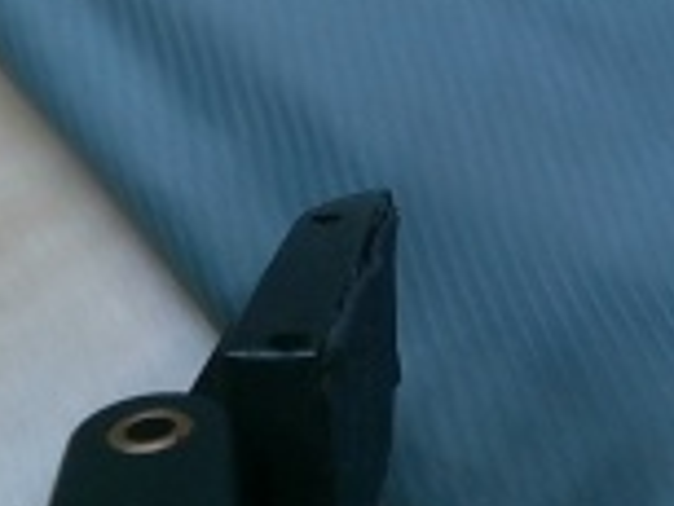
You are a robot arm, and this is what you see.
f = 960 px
<question>Tell me which of pixel (x=359, y=464) and pixel (x=372, y=147) sits nearer to the lens.</question>
<answer>Closer: pixel (x=359, y=464)</answer>
<question>Tell me which of pixel (x=59, y=363) and pixel (x=196, y=477) sits nearer to the lens.</question>
<answer>Closer: pixel (x=196, y=477)</answer>
<question>the depth at pixel (x=116, y=266)? Measure in millimetres. No need to be exact.</question>
<answer>Depth: 143 mm.</answer>
<question>Depth to pixel (x=284, y=147), please. Measure in millimetres. No need to be exact.</question>
<answer>The camera is 137 mm from pixel (x=284, y=147).</answer>
